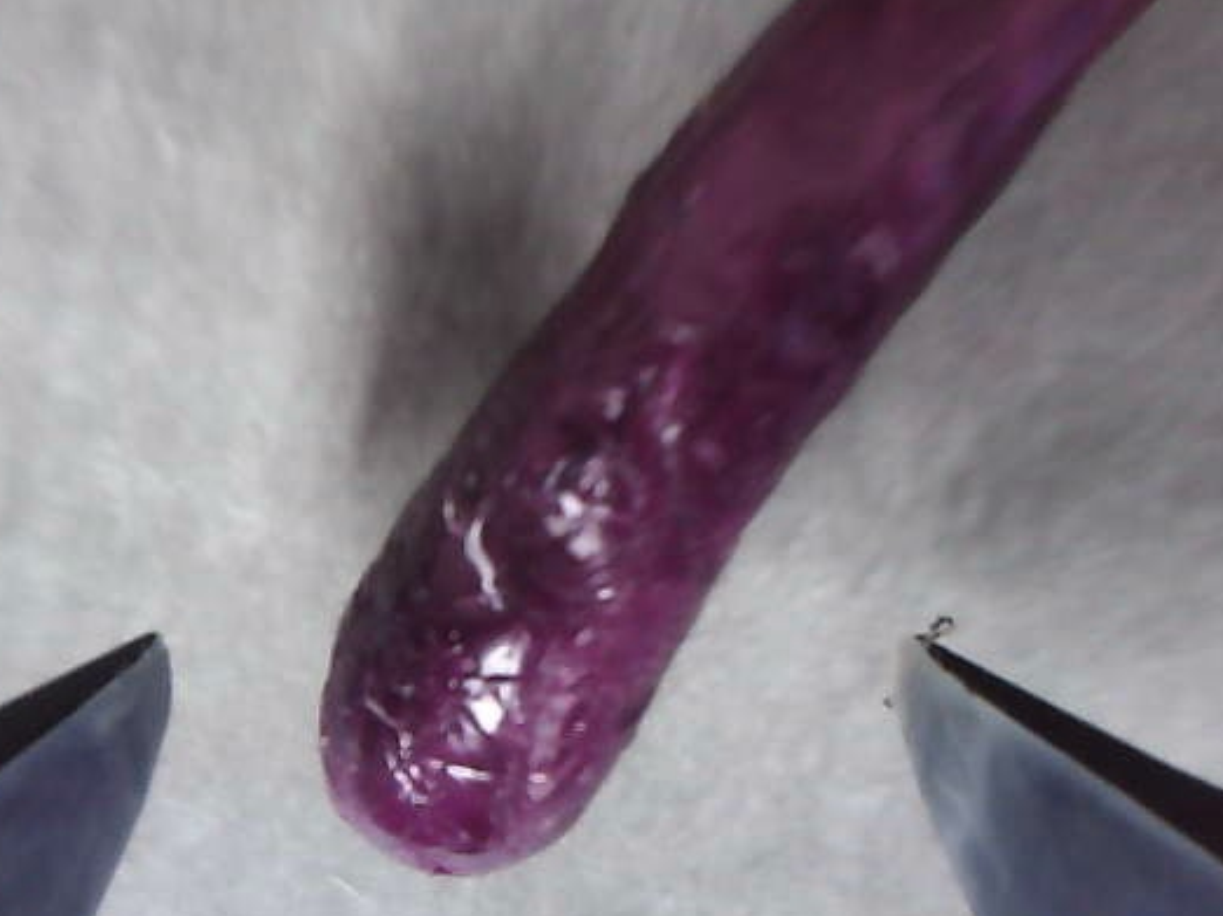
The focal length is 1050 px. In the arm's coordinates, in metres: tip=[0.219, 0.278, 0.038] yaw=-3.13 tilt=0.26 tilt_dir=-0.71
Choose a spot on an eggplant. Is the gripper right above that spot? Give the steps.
Eggplant: pixel (518, 614)
Going straight down, the gripper lands at: (544, 662)
Gap right in the image: about -0.001 m
Gap up in the image: about 0.011 m
Image right, in the arm's axes = (cos(yaw), sin(yaw)) = (cos(-3.13), sin(-3.13)) = (-1.000, -0.012)
Image up, in the arm's axes = (-sin(yaw), cos(yaw)) = (0.012, -1.000)
Move = gap right * image right + gap up * image up = -0.001 * (-1.000, -0.012) + 0.011 * (0.012, -1.000) = (0.001, -0.011) m
New position = tip + move = (0.219, 0.278) + (0.001, -0.011) = (0.220, 0.267) m
Length of the move = sqrt(0.001^2 + (-0.011)^2) = 0.011 m
Lined up (within 0.02 m)? 0.011 < 0.02, so yes
